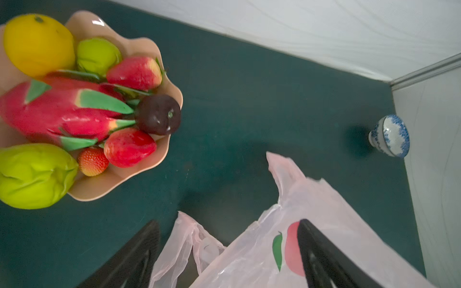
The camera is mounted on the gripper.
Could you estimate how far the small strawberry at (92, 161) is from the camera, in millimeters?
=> roughly 219 mm
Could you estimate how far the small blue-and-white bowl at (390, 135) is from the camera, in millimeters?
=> roughly 456 mm
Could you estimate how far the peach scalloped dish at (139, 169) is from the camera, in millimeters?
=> roughly 238 mm
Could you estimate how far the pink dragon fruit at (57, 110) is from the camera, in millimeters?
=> roughly 187 mm
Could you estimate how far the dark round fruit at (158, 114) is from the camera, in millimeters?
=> roughly 218 mm
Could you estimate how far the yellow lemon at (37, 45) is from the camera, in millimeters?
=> roughly 180 mm
